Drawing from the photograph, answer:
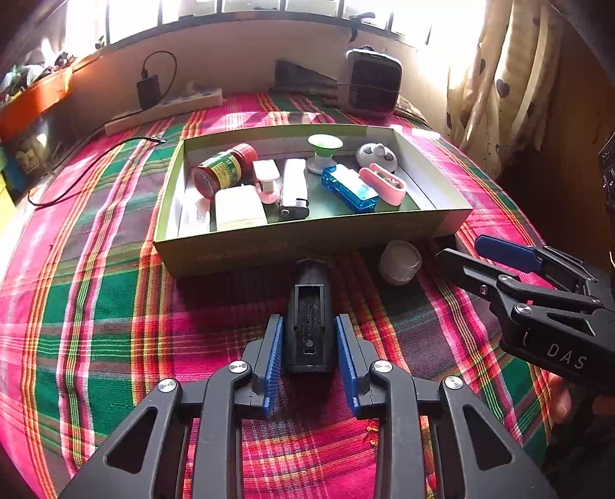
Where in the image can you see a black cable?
[85, 171]

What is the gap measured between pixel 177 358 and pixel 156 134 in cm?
34.4

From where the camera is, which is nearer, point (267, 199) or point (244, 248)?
point (244, 248)

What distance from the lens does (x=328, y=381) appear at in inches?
4.42

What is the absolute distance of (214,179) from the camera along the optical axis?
165 mm

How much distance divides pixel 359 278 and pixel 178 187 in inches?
6.35

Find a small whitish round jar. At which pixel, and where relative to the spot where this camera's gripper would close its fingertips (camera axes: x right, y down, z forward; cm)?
(400, 263), offset (6.0, -3.3, 1.3)

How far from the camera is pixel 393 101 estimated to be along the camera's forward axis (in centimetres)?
35.0

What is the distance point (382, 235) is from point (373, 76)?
34.5cm

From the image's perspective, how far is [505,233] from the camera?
21.4 centimetres

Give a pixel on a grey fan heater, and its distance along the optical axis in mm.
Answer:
(371,83), 320 mm

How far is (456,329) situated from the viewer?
0.14 m

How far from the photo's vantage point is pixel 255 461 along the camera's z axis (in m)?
0.08

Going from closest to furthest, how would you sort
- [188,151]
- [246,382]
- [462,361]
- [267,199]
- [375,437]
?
[246,382]
[375,437]
[462,361]
[267,199]
[188,151]

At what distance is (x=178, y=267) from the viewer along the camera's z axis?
0.417 feet

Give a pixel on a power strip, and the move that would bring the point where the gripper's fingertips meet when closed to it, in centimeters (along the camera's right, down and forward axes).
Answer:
(165, 108), offset (-26.9, -32.6, 19.0)

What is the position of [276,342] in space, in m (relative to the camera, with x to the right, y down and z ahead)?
(-0.013, 0.035, 0.096)

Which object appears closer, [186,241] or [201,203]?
[186,241]

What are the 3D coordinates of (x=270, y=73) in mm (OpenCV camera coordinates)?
(-85, -434, 418)

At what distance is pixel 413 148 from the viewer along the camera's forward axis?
0.22m

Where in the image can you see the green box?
[308, 238]

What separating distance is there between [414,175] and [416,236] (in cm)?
10.1
